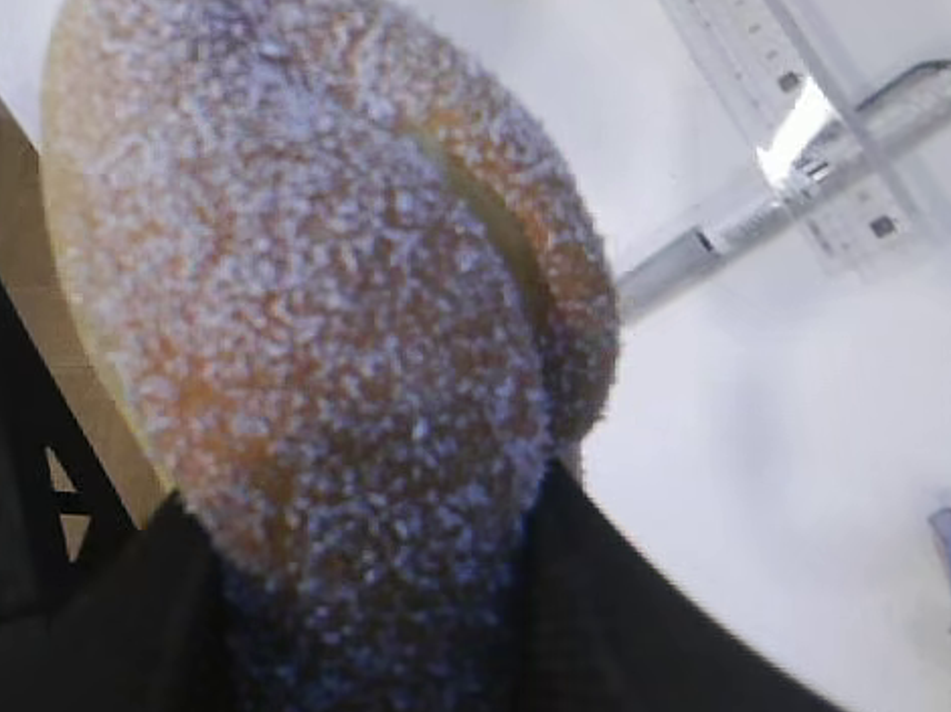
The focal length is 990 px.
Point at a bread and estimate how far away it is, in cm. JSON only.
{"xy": [330, 257], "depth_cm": 8.5}
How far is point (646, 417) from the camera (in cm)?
31.6
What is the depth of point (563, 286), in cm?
9.9
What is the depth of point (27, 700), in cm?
6.9
